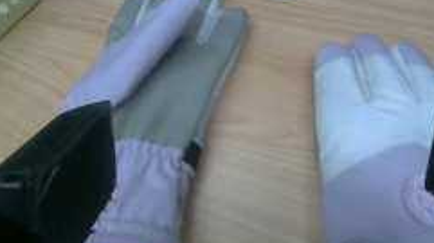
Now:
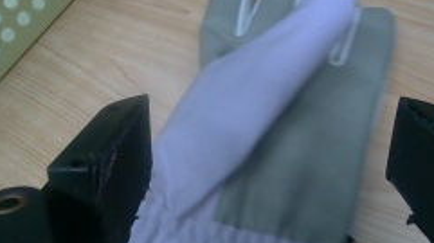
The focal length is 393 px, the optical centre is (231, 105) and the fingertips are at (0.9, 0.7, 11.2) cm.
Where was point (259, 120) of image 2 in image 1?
[133, 72]
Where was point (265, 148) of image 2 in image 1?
[143, 92]
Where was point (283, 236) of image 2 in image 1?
[146, 140]
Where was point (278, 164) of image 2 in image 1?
[150, 100]
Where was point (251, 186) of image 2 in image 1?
[131, 115]
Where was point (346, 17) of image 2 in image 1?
[193, 6]
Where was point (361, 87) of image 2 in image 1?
[214, 55]
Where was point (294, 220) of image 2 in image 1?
[155, 131]
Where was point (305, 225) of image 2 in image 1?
[162, 134]
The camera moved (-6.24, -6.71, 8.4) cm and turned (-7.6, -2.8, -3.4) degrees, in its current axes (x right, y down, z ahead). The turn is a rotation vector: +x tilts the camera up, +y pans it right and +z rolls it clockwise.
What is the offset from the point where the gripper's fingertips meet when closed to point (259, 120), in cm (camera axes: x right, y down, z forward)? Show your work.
Same point in image 1: (133, 72)
Lens distortion: small
Without the rotation = (133, 72) rotated by (7.6, 2.8, 3.4) degrees = (155, 14)
Disparity in y = 14 - 120 = -106 px
Pixels from centre = 14 - 105 = -91 px
Depth = (focal length * move down - pixels from centre * move ahead) / disparity = (393 * (-6.71) - (-91) * 8.4) / (-106) = (-2637.03 - (-764.4)) / (-106) = -1872.63 / (-106) = 17.7 cm
Right of the camera = (x - centre x) * depth / focal length = (259 - 231) * 17.7 / 393 = 1.3 cm
Down from the camera = (y - centre y) * depth / focal length = (120 - 105) * 17.7 / 393 = 0.7 cm
From the fingertips = (right, down, depth) - fingertips = (1.3, 0.7, 17.7) - (0.9, 0.7, 11.2) = (0.4, 0.0, 6.5) cm
Between the fingers? no
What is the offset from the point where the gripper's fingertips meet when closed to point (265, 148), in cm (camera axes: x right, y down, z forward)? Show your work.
Same point in image 1: (143, 92)
Lens distortion: small
Without the rotation = (143, 92) rotated by (7.6, 2.8, 3.4) degrees = (164, 35)
Disparity in y = 35 - 148 = -113 px
Pixels from centre = 35 - 105 = -70 px
Depth = (focal length * move down - pixels from centre * move ahead) / disparity = (393 * (-6.71) - (-70) * 8.4) / (-113) = (-2637.03 - (-588)) / (-113) = -2049.03 / (-113) = 18.1 cm
Right of the camera = (x - centre x) * depth / focal length = (265 - 231) * 18.1 / 393 = 1.6 cm
Down from the camera = (y - centre y) * depth / focal length = (148 - 105) * 18.1 / 393 = 2.0 cm
From the fingertips = (right, down, depth) - fingertips = (1.6, 2.0, 18.1) - (0.9, 0.7, 11.2) = (0.7, 1.3, 6.9) cm
Between the fingers? no
